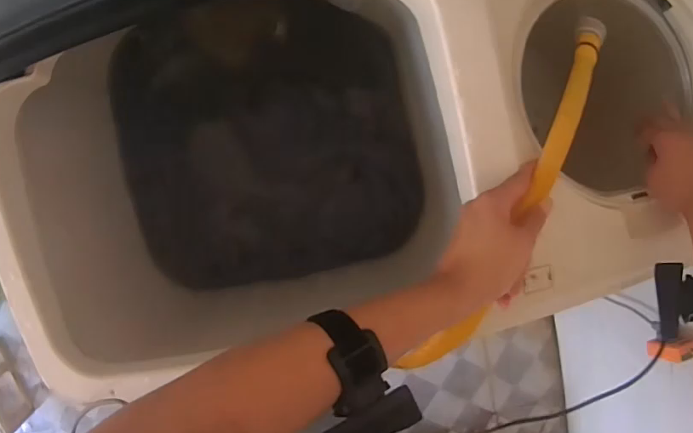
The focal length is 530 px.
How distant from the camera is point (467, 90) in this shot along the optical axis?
42.9 centimetres

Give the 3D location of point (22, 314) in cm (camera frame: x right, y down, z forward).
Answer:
(-31.8, 9.2, 43.7)

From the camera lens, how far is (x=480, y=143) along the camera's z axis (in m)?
0.437

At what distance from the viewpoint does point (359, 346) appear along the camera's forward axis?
329mm

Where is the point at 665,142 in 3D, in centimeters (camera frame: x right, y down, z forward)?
(31.9, -7.9, 45.1)

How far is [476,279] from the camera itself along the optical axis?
0.374 metres

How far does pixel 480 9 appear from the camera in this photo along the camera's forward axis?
1.357 feet

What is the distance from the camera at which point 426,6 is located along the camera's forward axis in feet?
1.398

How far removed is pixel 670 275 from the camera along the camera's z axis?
416 mm

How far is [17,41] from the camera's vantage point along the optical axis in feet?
1.241

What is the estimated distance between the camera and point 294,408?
0.302 meters
